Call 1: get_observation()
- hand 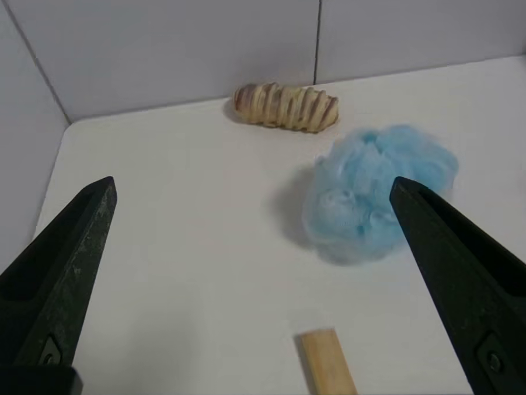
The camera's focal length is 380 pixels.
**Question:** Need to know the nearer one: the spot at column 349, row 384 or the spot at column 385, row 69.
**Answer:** the spot at column 349, row 384

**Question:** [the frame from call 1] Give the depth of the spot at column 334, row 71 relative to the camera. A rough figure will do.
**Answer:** 567 millimetres

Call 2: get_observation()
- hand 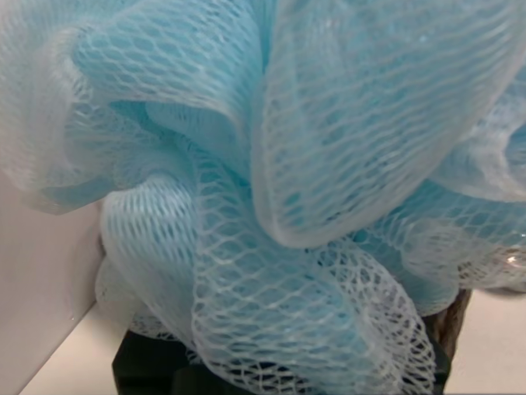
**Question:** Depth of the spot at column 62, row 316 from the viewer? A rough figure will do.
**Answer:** 371 millimetres

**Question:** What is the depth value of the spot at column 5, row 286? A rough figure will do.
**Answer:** 317 millimetres

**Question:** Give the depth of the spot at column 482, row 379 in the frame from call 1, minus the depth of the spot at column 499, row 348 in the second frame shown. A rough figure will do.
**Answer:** -283 millimetres

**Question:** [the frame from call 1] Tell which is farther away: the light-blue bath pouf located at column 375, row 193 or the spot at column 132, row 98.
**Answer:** the spot at column 132, row 98

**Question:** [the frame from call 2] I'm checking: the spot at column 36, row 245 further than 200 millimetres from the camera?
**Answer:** yes

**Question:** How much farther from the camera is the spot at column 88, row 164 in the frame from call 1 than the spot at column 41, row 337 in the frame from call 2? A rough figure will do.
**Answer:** 134 millimetres

